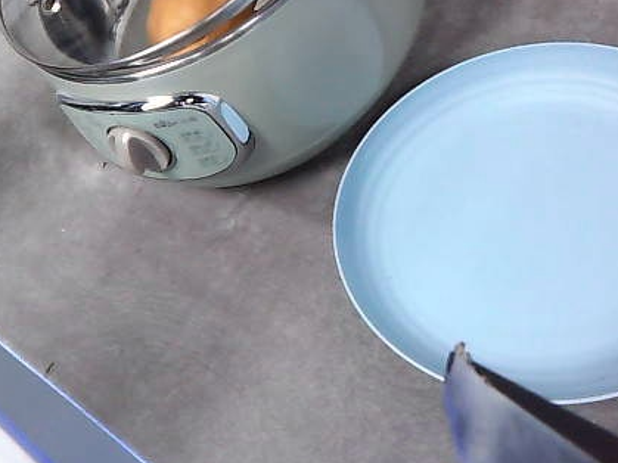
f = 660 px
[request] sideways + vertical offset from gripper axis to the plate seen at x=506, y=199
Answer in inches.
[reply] right: 6.3 inches; down: 1.5 inches
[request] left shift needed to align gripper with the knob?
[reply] yes
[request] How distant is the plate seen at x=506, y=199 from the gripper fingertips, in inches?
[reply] 11.2 inches
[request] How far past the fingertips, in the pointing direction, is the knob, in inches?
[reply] 10.2 inches
